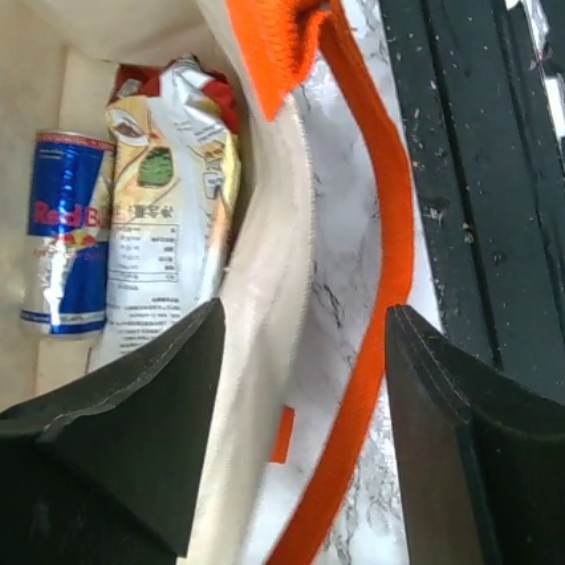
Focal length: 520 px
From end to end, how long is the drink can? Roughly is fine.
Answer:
13 centimeters.
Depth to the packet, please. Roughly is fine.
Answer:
35 centimeters.
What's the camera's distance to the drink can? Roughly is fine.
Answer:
34 centimeters.
